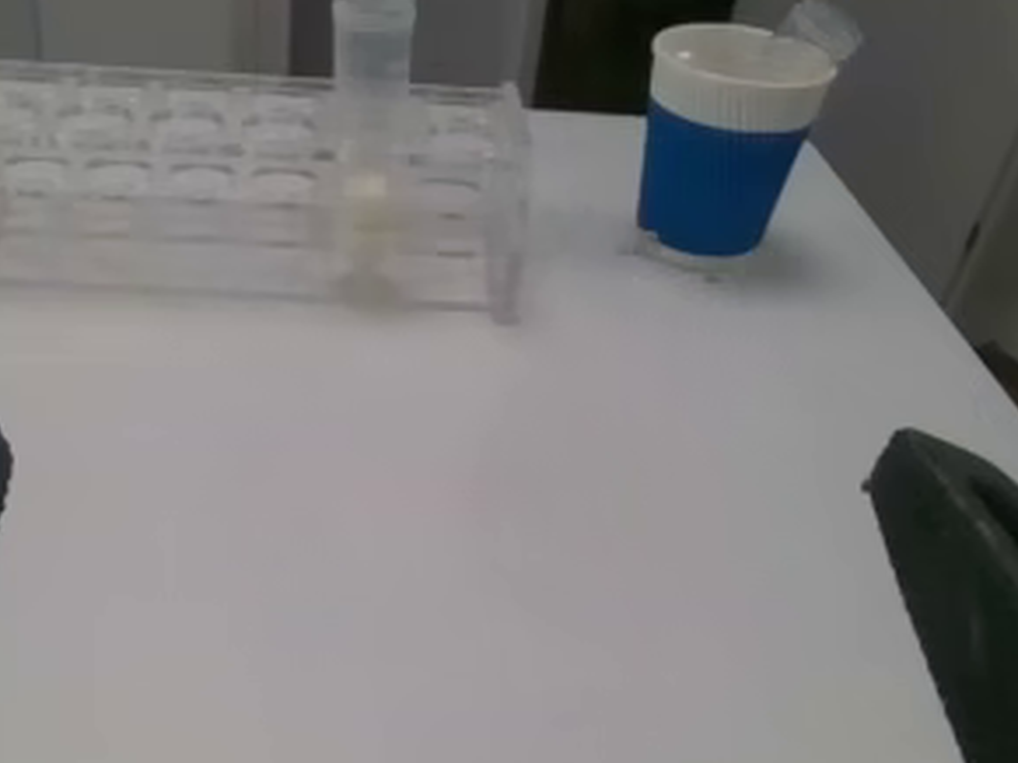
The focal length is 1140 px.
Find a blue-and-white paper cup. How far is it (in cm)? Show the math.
Pixel: (739, 75)
Opposite edges: (726, 256), (746, 26)
Size in pixels = sqrt((746 - 726)^2 + (256 - 26)^2) = 231 px
Physical size ≈ 10.2 cm
Depth = focal length * physical size / size in pixels = 1140 * 10.2 / 231 = 50.3 cm
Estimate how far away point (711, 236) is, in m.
0.51
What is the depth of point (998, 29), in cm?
139.4
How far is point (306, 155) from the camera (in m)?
0.47
